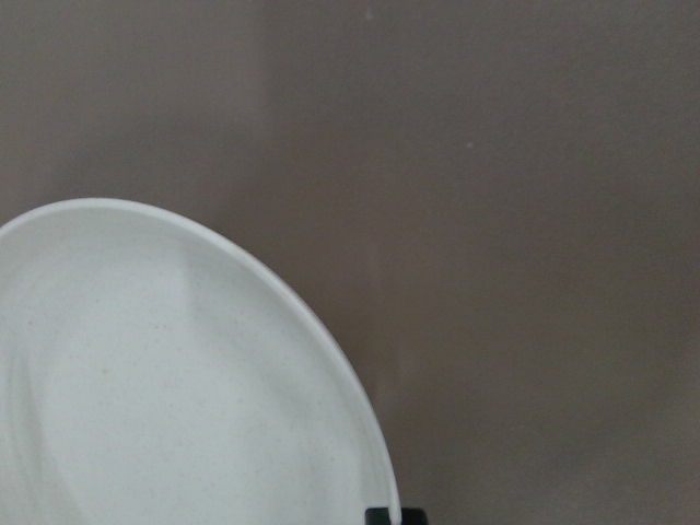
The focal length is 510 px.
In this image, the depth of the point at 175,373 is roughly 201 millimetres.
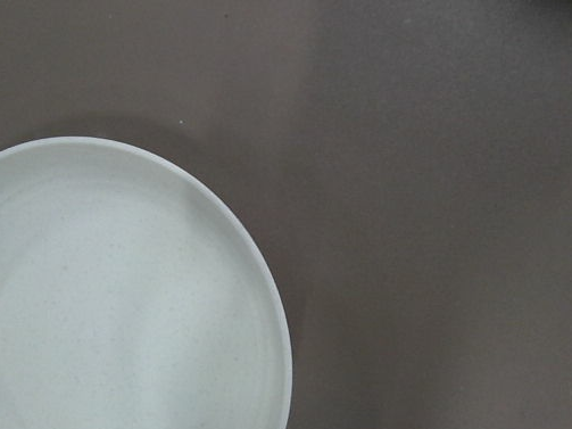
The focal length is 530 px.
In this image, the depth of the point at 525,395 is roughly 230 millimetres.
